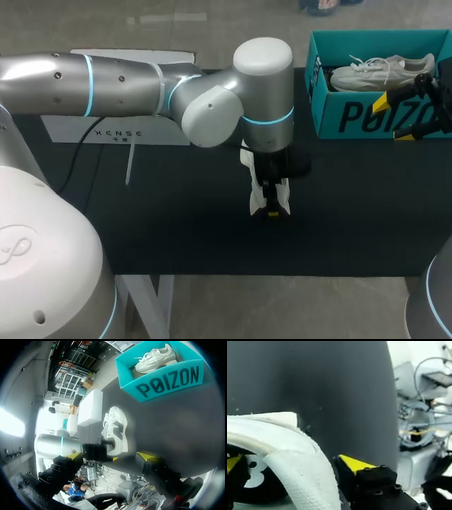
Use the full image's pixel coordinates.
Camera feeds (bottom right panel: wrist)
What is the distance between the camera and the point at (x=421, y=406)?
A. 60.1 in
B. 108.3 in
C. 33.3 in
C.
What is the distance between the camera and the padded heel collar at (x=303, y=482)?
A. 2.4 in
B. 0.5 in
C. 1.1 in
A.
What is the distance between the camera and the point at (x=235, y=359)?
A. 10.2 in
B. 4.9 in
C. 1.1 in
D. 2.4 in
B.
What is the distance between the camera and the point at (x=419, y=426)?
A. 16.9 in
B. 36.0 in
B.
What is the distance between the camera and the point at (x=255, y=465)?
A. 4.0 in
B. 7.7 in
A.
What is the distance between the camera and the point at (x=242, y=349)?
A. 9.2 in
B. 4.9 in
B.
